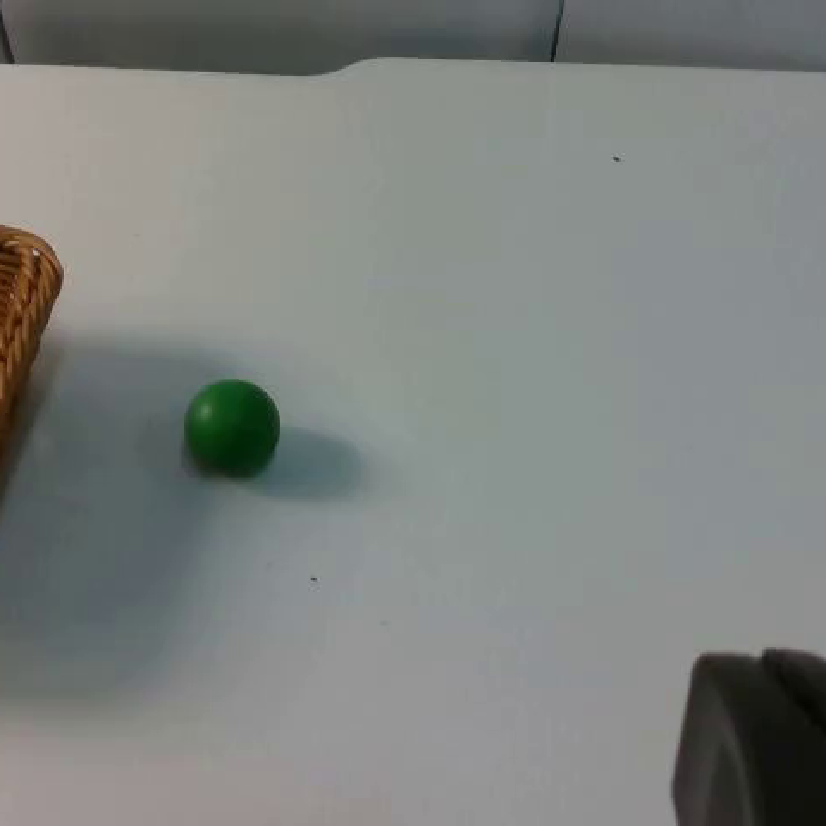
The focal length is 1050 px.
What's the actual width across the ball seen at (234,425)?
Side to side, the width of the ball seen at (234,425) is about 44 mm.

